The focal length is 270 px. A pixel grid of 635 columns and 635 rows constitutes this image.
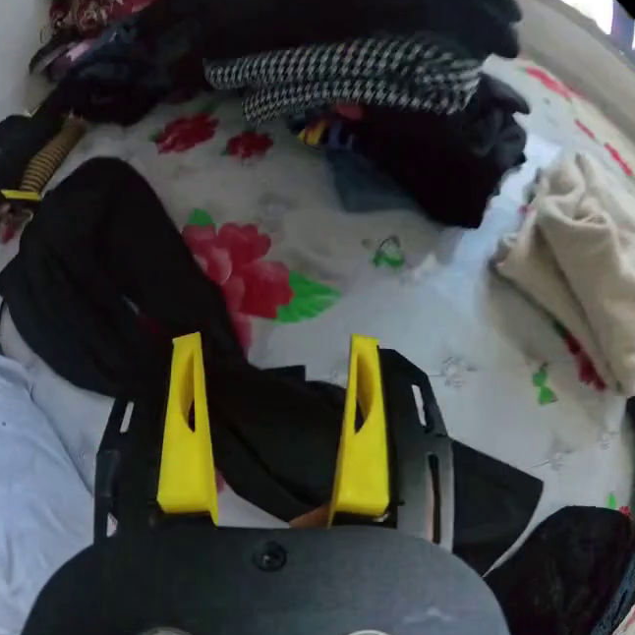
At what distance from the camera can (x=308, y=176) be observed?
47.6 centimetres

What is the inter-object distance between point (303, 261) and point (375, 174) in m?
0.195

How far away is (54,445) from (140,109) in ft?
3.022

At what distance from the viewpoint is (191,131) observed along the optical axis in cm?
54.5

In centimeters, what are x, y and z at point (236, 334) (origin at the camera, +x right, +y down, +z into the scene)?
(-11.2, 2.3, 36.8)

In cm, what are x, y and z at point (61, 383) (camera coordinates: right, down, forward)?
(-45.0, 11.2, 33.6)

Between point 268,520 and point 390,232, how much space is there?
1.495ft

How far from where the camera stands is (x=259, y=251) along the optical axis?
1.383 feet

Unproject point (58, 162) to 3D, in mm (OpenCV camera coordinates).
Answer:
(-789, -540, 544)

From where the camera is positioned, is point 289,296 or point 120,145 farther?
point 120,145

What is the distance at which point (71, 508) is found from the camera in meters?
0.258

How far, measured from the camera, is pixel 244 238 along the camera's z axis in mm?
430

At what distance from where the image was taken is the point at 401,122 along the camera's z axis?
0.323 meters

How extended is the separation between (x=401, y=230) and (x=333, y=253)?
0.121 m

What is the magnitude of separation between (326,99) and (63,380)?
63.0 centimetres

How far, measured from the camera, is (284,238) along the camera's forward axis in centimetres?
42.9

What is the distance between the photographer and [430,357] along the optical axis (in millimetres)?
367

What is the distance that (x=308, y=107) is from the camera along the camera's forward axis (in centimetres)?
36.2

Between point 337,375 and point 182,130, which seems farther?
point 182,130

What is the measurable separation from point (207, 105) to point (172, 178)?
293 millimetres
